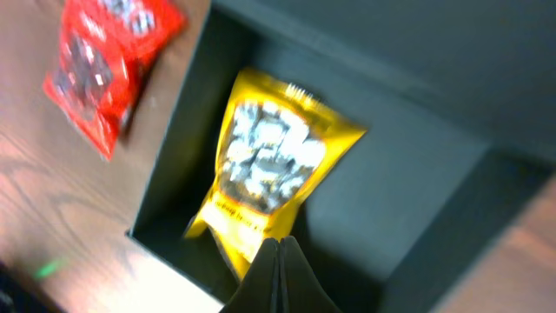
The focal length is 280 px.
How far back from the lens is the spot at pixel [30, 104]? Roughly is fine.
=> 34 cm
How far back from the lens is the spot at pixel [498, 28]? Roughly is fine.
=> 18 cm
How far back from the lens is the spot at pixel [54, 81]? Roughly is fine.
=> 29 cm
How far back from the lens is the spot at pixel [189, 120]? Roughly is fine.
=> 21 cm
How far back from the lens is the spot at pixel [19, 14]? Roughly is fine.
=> 31 cm
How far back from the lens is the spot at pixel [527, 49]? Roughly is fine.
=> 18 cm
